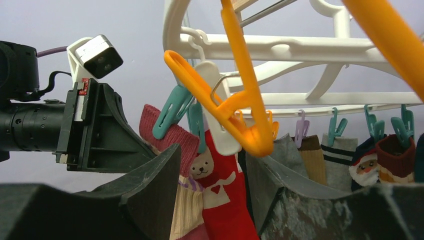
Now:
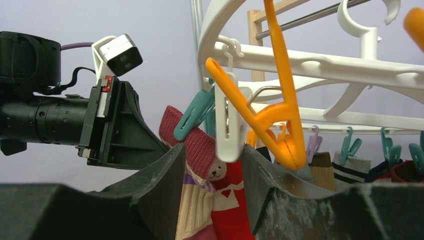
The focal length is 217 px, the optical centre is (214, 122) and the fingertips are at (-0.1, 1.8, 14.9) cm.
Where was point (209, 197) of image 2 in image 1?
[198, 196]
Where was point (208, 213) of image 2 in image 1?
[199, 212]
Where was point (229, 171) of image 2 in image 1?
[216, 166]
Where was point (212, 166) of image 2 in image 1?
[196, 163]
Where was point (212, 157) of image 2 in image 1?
[193, 153]
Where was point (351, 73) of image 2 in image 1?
[322, 53]
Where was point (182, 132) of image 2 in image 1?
[160, 130]
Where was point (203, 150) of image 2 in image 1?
[183, 147]
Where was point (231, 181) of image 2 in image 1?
[219, 176]
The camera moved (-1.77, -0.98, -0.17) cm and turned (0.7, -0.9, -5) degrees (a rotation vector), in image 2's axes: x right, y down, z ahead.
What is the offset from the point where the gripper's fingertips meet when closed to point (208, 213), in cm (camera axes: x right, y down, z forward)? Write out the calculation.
In image 1: (199, 212)
Lens distortion: small
With the camera's turn undone = (199, 212) rotated by (-0.7, 0.9, 5) degrees = (194, 213)
Shift in x = 194 − 208 = -14 px
Pixels from centre = 194 − 214 = -20 px
Depth = (focal length × move right − pixels from centre × move ahead) ÷ shift = (217 × (-1.77) − (-20) × (-0.17)) ÷ (-14) = (-384.09 − 3.4) ÷ (-14) = -387.49 ÷ (-14) = 27.7 cm
Right of the camera = (x − centre x) × depth ÷ focal length = (208 − 214) × 27.7 ÷ 217 = -0.8 cm
Down from the camera = (y − centre y) × depth ÷ focal length = (213 − 122) × 27.7 ÷ 217 = 11.6 cm
From the fingertips = (right, down, depth) − fingertips = (-0.8, 11.6, 27.7) − (-0.1, 1.8, 14.9) = (-0.7, 9.8, 12.8) cm
Would the fingertips close on that exact spot? no
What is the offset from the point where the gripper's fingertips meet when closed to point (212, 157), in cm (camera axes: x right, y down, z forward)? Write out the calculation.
In image 1: (193, 153)
Lens distortion: small
With the camera's turn undone = (193, 153) rotated by (-0.7, 0.9, 5) degrees = (194, 154)
Shift in x = 194 − 212 = -18 px
Pixels from centre = 194 − 214 = -20 px
Depth = (focal length × move right − pixels from centre × move ahead) ÷ shift = (217 × (-1.77) − (-20) × (-0.17)) ÷ (-18) = (-384.09 − 3.4) ÷ (-18) = -387.49 ÷ (-18) = 21.5 cm
Right of the camera = (x − centre x) × depth ÷ focal length = (212 − 214) × 21.5 ÷ 217 = -0.2 cm
Down from the camera = (y − centre y) × depth ÷ focal length = (157 − 122) × 21.5 ÷ 217 = 3.5 cm
From the fingertips = (right, down, depth) − fingertips = (-0.2, 3.5, 21.5) − (-0.1, 1.8, 14.9) = (-0.1, 1.7, 6.6) cm
Would the fingertips close on that exact spot? no
